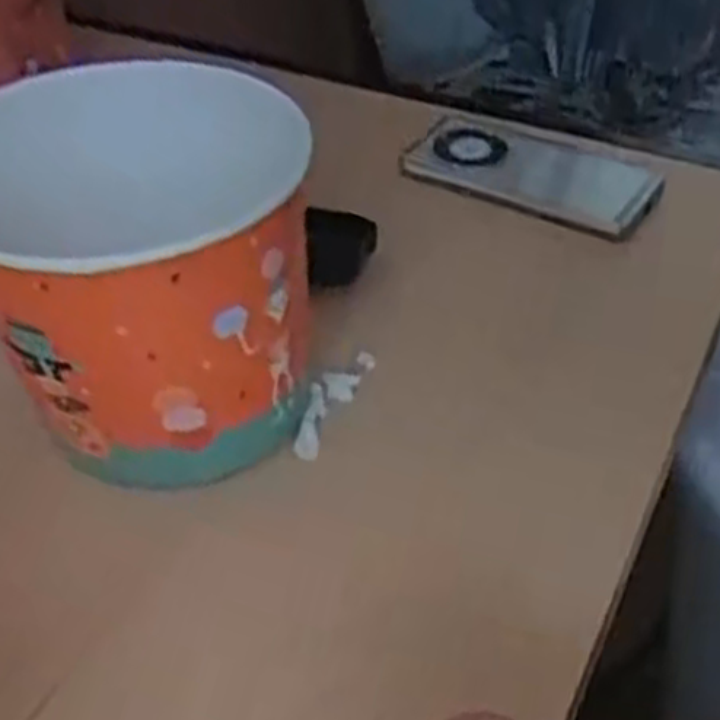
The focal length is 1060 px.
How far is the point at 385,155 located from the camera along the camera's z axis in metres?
0.728

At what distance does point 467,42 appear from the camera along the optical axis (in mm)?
1301

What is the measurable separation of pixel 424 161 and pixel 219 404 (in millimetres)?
296

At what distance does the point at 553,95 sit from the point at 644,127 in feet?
0.380

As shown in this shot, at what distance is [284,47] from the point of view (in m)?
1.560

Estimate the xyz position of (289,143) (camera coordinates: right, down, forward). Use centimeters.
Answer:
(-2.9, -9.3, 49.5)

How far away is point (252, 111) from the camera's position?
1.665 feet

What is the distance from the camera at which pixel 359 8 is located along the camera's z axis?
1.393 meters

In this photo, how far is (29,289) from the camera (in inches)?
17.32

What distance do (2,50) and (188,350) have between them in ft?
0.999

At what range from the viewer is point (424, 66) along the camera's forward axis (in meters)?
1.412

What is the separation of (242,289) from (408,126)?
1.067 ft

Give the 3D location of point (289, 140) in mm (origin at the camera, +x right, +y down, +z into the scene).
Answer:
(-29, -95, 497)

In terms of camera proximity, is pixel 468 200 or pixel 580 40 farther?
pixel 580 40

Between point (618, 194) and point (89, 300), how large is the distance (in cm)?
38.7

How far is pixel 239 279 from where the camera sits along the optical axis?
0.450 meters

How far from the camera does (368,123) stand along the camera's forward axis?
0.746m

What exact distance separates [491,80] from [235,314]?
3.175 ft

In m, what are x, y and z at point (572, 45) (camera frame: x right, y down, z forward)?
(0.256, -0.373, 1.301)
